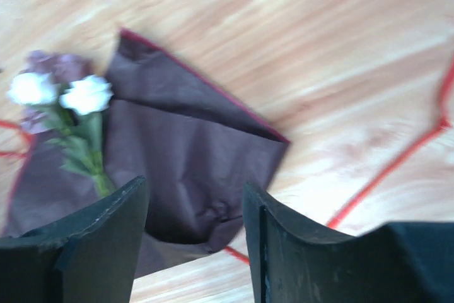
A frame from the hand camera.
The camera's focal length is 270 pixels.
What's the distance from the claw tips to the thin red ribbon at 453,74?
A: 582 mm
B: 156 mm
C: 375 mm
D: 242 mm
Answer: D
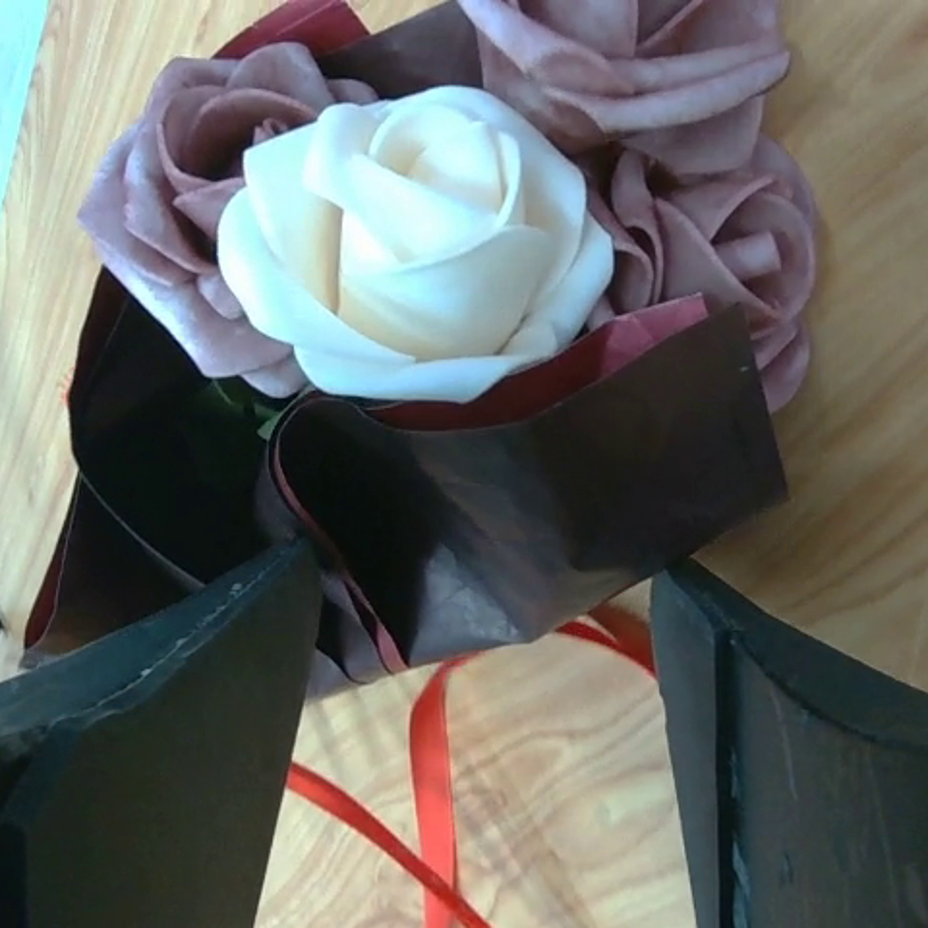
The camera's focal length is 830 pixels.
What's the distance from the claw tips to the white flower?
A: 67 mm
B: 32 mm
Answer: A
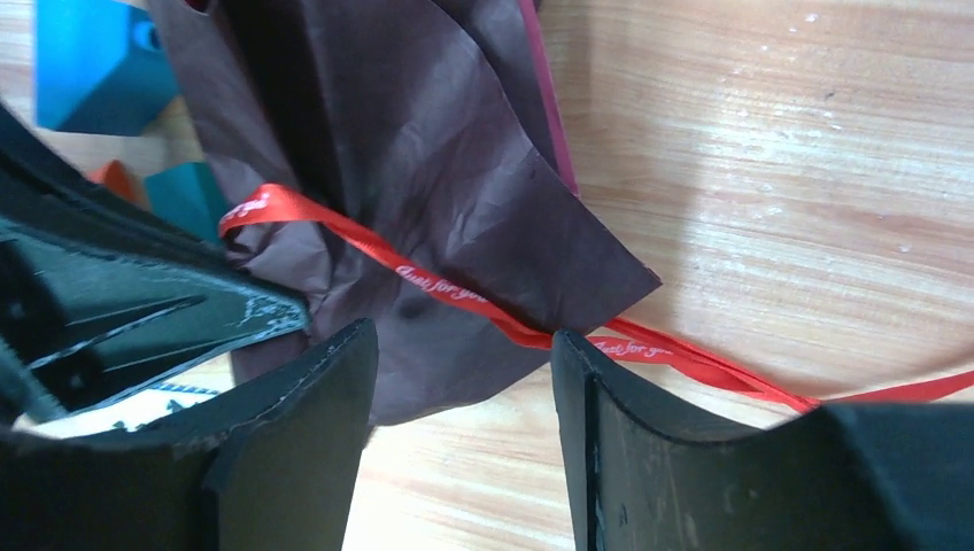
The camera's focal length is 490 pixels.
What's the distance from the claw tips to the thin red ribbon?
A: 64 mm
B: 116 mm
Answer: A
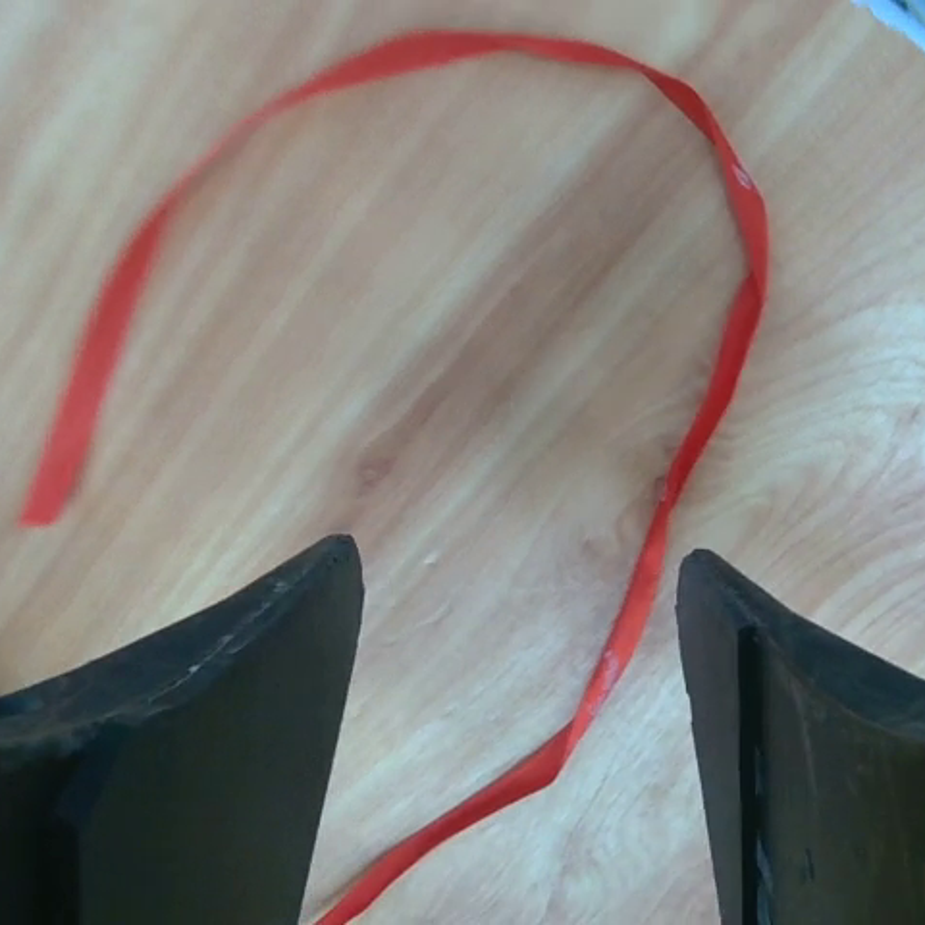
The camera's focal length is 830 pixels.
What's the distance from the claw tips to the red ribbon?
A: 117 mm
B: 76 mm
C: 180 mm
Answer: A
